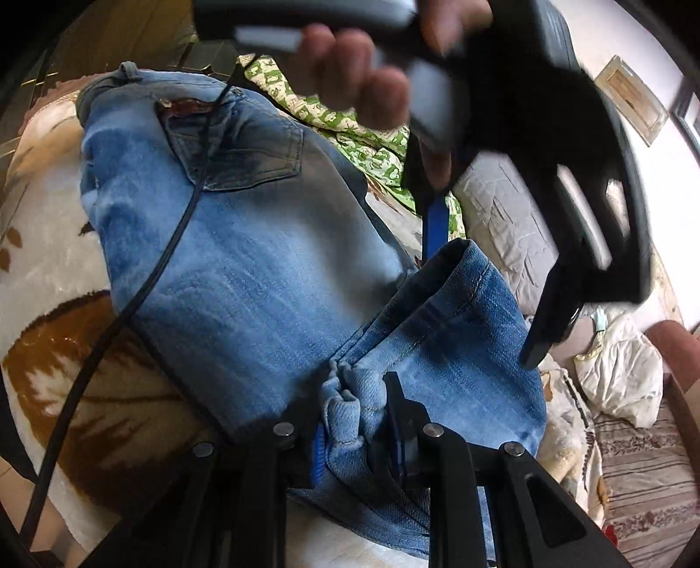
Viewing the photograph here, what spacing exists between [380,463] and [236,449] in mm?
53

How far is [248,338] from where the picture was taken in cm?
10.4

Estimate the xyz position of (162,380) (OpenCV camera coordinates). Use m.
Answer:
(-0.074, 0.028, 0.082)

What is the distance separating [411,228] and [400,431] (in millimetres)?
378

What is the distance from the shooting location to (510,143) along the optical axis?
2.47 inches

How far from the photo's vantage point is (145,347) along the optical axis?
0.082 meters

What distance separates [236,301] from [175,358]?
0.036 metres

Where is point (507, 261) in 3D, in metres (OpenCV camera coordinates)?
(0.298, -0.091, 0.457)

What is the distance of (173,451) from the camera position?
7.2 cm

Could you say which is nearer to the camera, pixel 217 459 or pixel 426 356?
pixel 217 459

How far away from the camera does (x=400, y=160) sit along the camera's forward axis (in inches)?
18.82

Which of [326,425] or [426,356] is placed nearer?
[326,425]

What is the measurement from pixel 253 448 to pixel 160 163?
14.4 centimetres

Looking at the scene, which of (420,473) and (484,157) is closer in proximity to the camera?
(420,473)

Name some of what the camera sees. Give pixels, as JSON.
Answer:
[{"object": "black cable", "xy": [184, 219]}, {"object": "leg hem", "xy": [460, 258]}]

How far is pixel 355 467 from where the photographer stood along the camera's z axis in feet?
0.294

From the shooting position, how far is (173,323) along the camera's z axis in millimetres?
88

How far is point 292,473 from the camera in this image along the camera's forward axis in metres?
0.064
